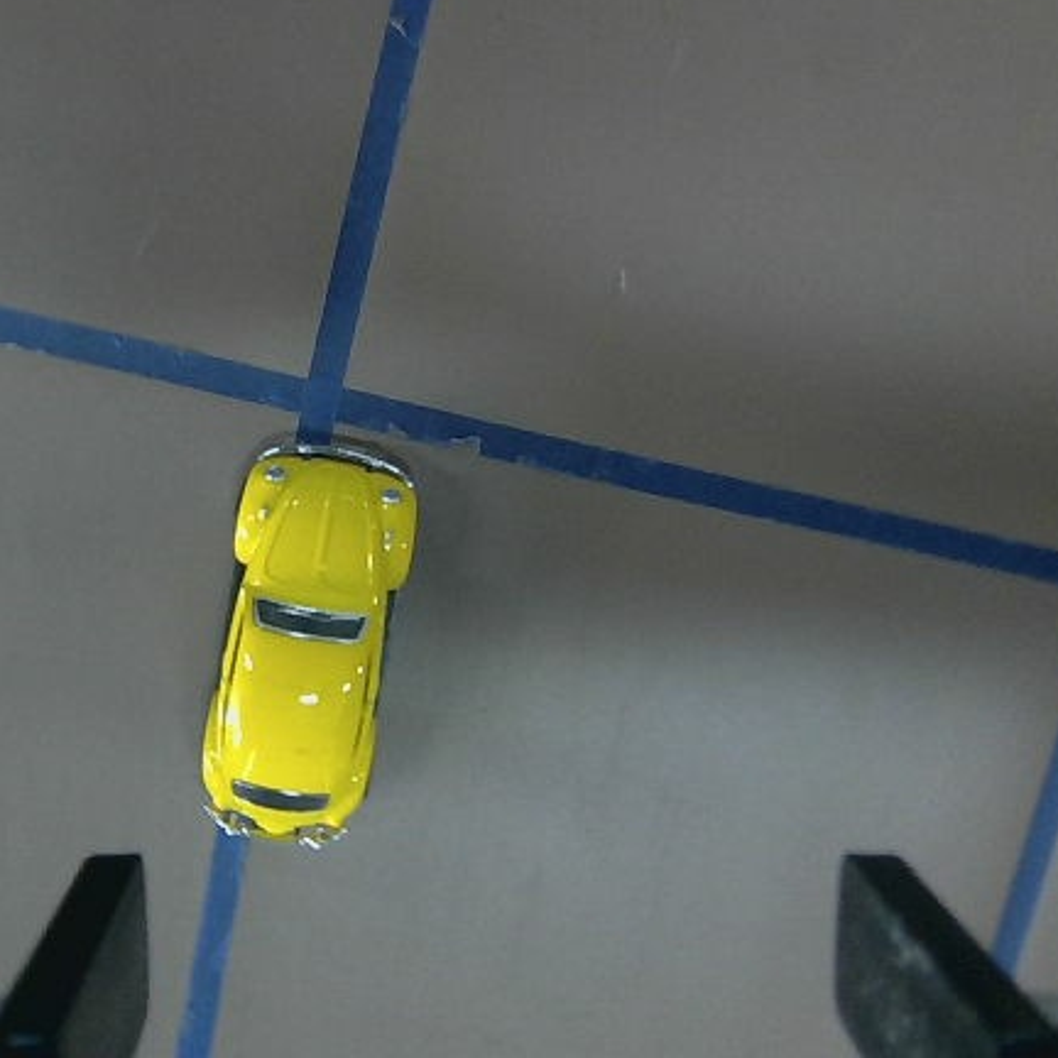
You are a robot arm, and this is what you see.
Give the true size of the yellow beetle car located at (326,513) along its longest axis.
Roughly 0.100m

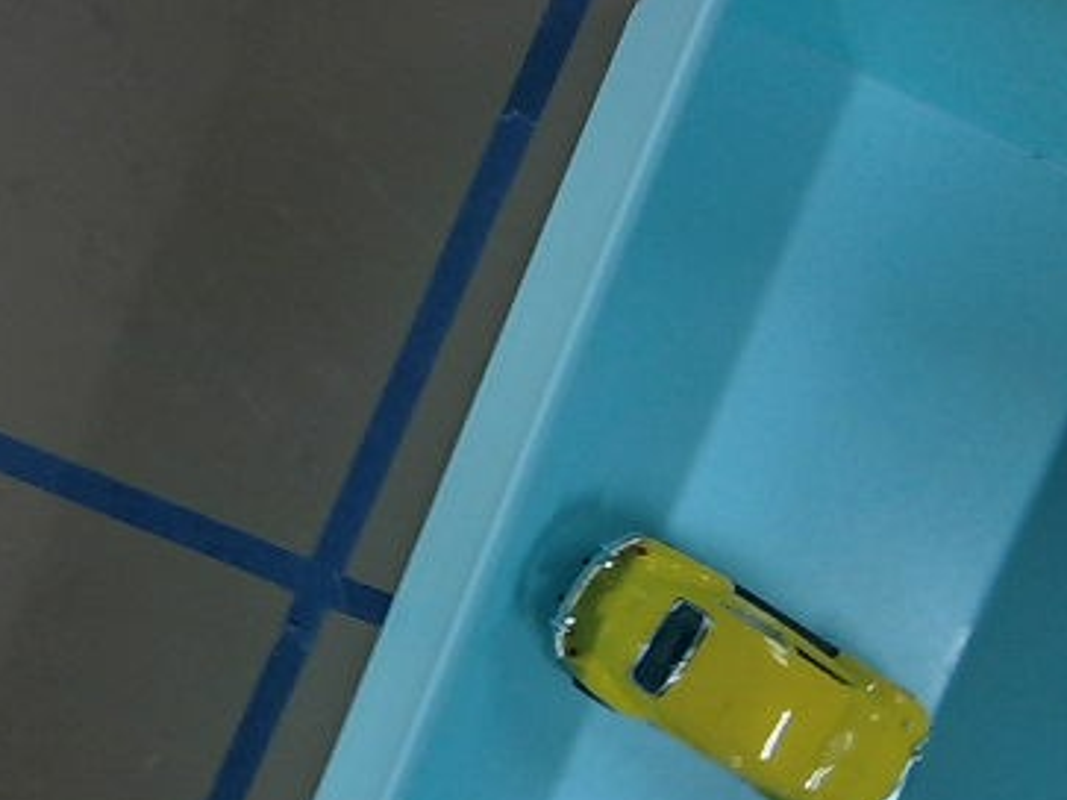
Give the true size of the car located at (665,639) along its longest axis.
Roughly 0.103m

